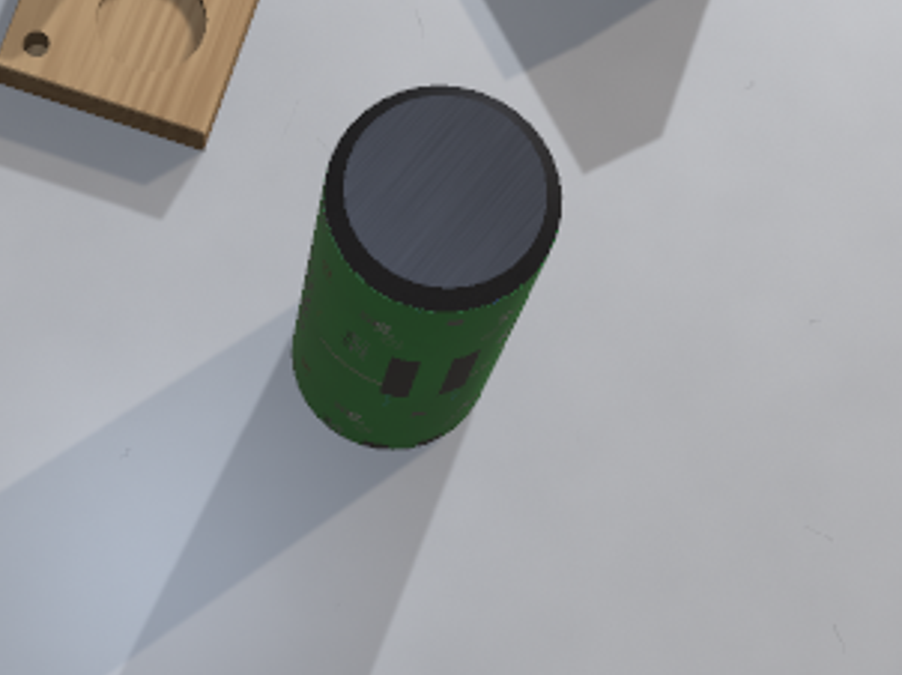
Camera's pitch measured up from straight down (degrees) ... 18°
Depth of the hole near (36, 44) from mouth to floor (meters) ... 0.009 meters
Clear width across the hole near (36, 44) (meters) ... 0.008 meters
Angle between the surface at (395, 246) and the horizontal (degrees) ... 0°
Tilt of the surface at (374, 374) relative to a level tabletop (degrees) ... 90°
